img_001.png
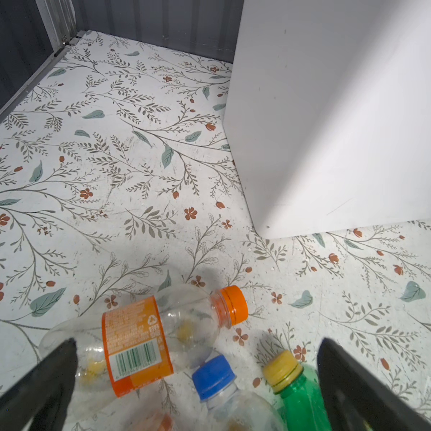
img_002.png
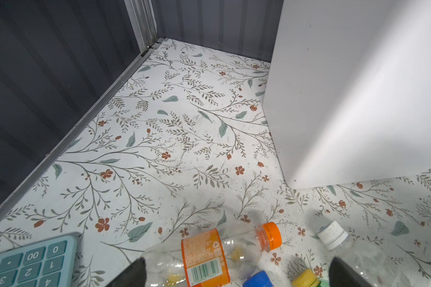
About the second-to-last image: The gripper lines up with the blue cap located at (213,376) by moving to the right.
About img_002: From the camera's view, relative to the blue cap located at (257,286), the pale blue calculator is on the left.
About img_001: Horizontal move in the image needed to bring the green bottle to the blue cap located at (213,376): left.
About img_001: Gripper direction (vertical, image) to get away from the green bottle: up.
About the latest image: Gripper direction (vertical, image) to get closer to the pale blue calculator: down.
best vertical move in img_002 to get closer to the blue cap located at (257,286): down
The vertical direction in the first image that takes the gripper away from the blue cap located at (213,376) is up.
